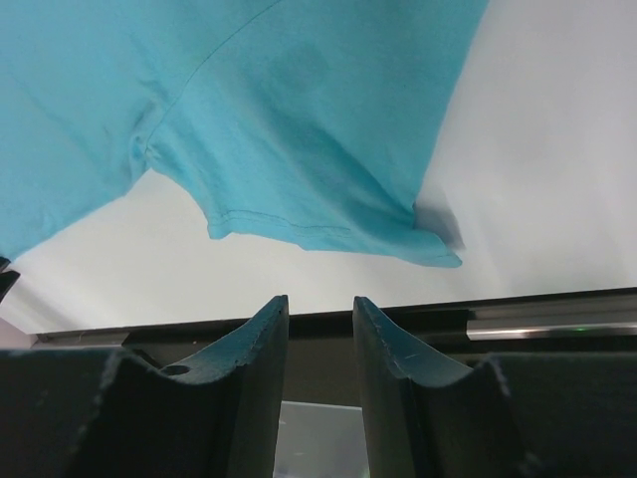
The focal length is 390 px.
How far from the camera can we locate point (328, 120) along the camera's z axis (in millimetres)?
191

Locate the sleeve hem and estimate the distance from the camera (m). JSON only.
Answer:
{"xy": [328, 234], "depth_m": 0.257}

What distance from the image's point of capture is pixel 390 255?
24.6 centimetres

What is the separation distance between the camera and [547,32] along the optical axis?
139 millimetres

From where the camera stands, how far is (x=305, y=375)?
392 mm

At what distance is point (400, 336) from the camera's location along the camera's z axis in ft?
0.329

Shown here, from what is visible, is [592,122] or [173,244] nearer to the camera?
[592,122]

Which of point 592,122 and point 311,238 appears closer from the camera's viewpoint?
point 592,122

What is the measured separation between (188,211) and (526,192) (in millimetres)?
230

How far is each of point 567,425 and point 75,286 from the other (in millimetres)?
572

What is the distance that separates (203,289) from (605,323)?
0.329 m

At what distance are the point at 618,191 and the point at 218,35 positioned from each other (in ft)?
0.675

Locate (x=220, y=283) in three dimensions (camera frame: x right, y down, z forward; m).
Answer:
(-0.094, 0.033, 0.357)

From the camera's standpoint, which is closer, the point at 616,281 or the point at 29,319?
the point at 616,281

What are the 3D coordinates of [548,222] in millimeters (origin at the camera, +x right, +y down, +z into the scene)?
(124, -14, 200)

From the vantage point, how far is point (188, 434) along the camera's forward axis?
0.054 meters

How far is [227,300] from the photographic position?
37.7 centimetres

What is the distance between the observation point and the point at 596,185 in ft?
0.581
